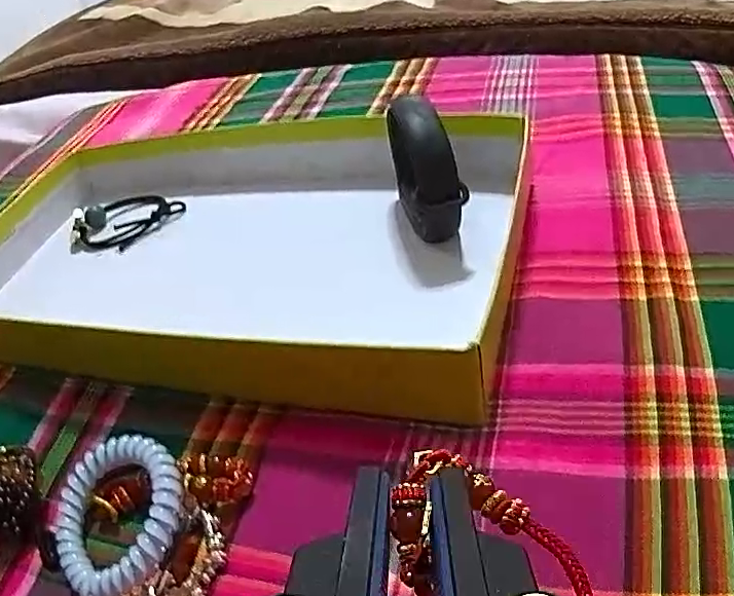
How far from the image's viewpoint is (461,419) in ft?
0.62

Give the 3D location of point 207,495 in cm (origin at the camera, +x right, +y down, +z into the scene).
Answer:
(-4.8, 5.9, 17.9)

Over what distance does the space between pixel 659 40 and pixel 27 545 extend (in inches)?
21.86

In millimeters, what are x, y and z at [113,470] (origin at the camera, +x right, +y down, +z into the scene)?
(-84, 55, 190)

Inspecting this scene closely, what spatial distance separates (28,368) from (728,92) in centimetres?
40.5

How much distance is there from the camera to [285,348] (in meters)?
0.19

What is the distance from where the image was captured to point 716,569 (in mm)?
136

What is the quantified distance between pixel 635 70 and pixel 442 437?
29.6 cm

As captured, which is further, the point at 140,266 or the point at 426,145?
the point at 140,266

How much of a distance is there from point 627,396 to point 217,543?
133 millimetres

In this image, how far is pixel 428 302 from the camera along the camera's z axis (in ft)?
0.78

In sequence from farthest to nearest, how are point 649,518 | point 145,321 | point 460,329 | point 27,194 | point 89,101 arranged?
point 89,101
point 27,194
point 145,321
point 460,329
point 649,518

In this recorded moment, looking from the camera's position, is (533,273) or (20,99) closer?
(533,273)

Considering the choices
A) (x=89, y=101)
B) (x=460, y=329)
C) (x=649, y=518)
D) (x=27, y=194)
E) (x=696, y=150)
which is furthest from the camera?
(x=89, y=101)

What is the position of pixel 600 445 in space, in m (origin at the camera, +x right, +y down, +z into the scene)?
(0.069, 0.043, 0.175)

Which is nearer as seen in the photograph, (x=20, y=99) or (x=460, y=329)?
(x=460, y=329)

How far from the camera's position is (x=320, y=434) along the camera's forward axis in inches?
7.85

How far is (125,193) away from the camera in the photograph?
364mm

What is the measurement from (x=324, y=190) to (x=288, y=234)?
0.04 metres

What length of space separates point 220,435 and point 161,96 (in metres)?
0.39

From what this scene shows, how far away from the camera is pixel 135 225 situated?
1.053 feet

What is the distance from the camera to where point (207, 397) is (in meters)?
0.22

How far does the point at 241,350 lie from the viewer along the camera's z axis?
19.3 cm
